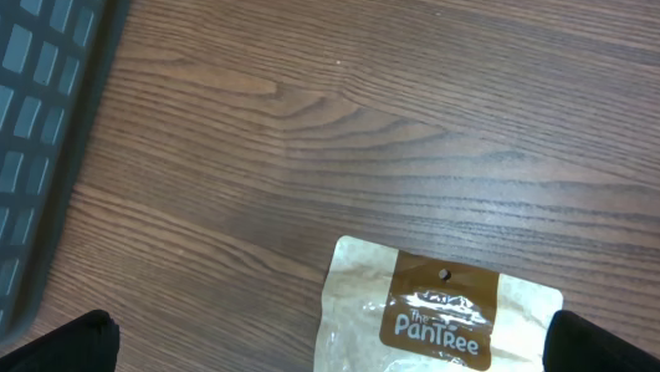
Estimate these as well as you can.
Point (325, 136) has a depth from the camera of 30 centimetres.
The z-distance from the camera to point (20, 177) is 27 centimetres.
The actual distance between point (522, 132) and point (325, 136) is close to 14 centimetres.
Looking through the camera, point (238, 200) is about 31 centimetres away.
The distance separating point (433, 101) and point (245, 358) is roughly 23 centimetres.
